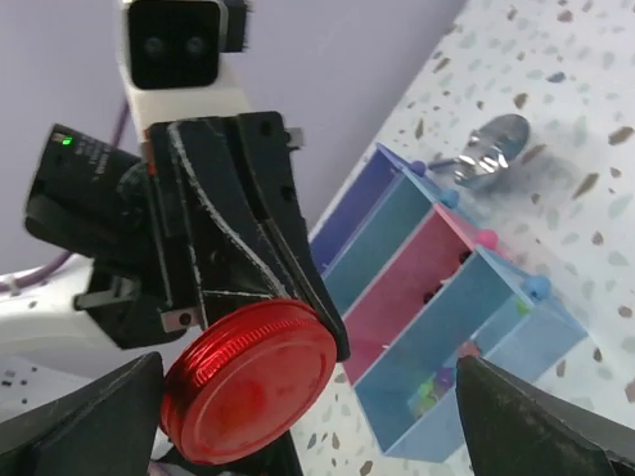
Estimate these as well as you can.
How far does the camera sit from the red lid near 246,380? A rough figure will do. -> Roughly 15 centimeters from the viewpoint.
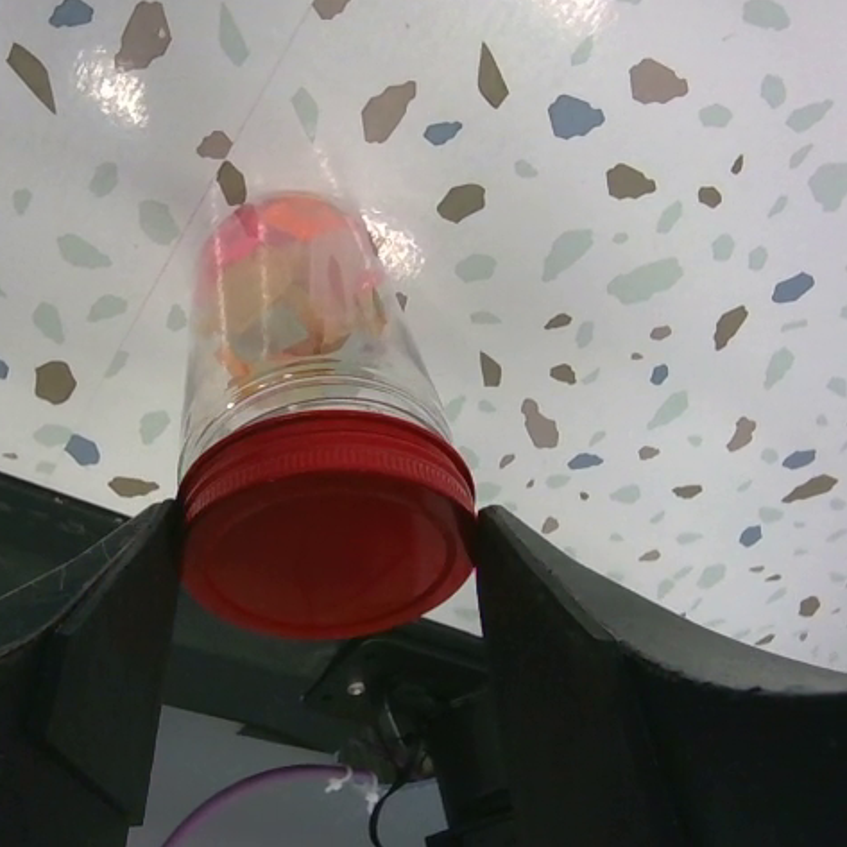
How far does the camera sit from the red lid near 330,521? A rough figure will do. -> Roughly 13 centimeters from the viewpoint.
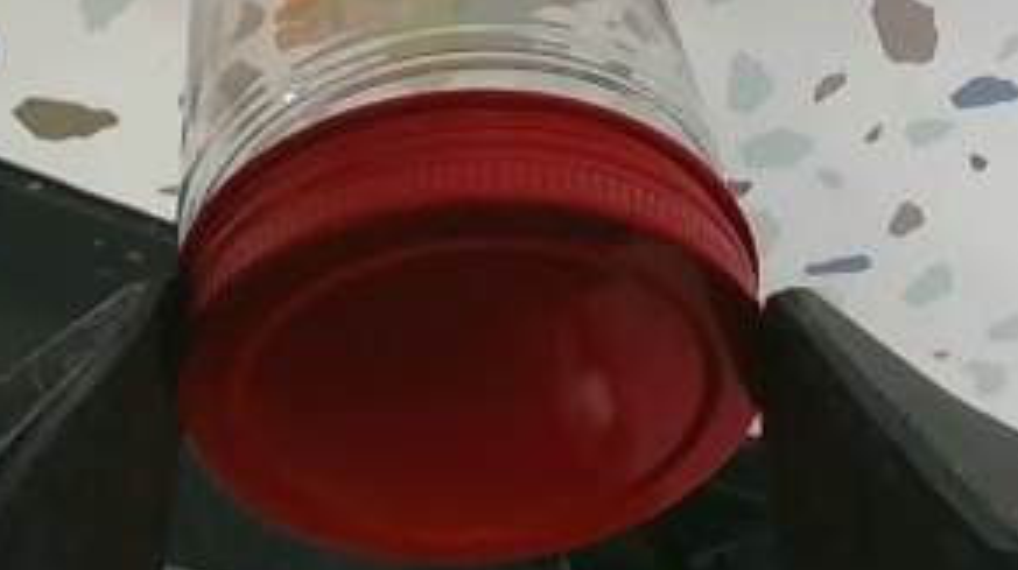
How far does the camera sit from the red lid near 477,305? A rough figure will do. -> Roughly 14 centimeters from the viewpoint.
